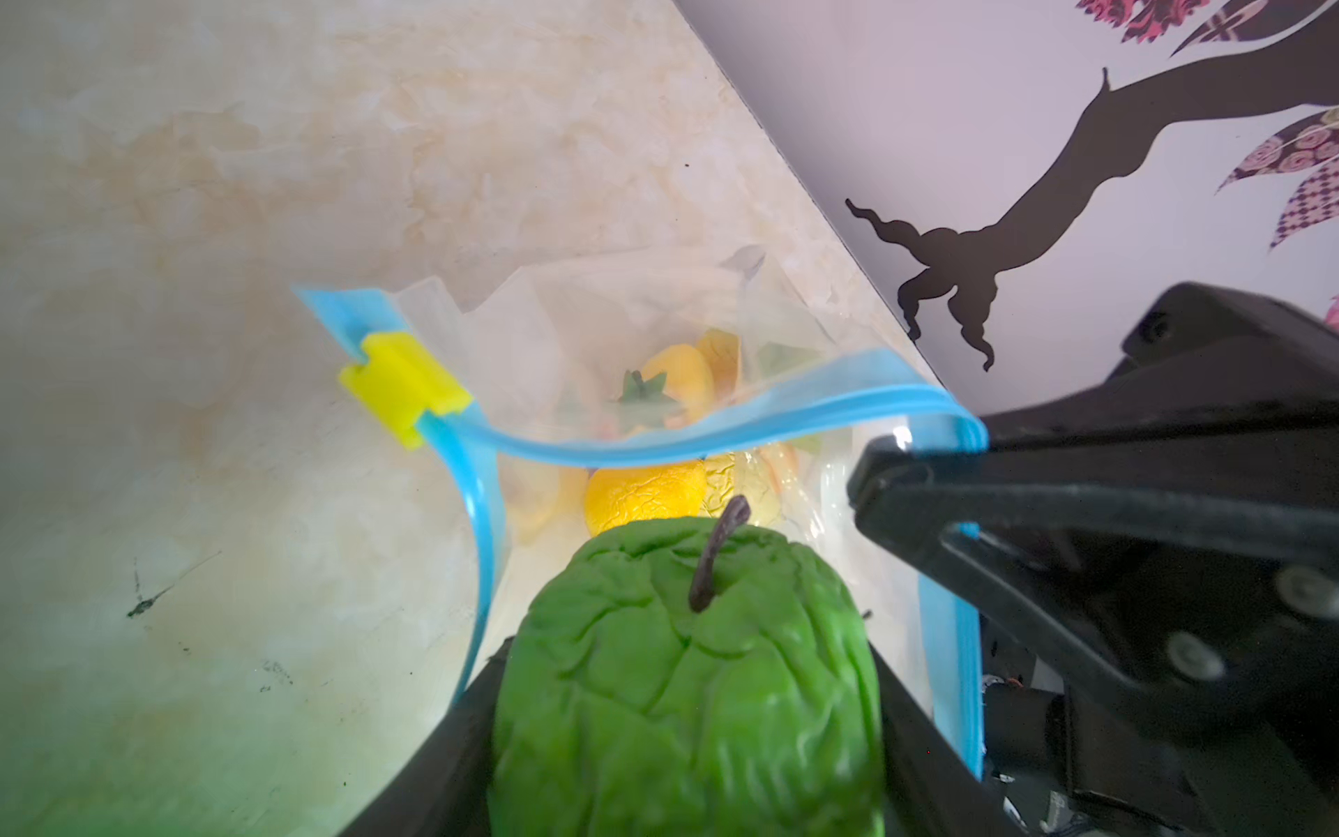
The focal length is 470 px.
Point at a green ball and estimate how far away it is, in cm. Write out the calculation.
Pixel: (687, 673)
Opposite edges: (503, 676), (877, 676)
Size in pixels = 877 - 503 = 374 px
Actual size ≈ 5.5 cm
Depth = focal length · actual size / size in pixels = 470 · 5.5 / 374 = 6.9 cm
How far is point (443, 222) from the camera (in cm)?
30.8
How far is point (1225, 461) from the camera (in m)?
0.075
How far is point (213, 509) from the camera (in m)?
0.217
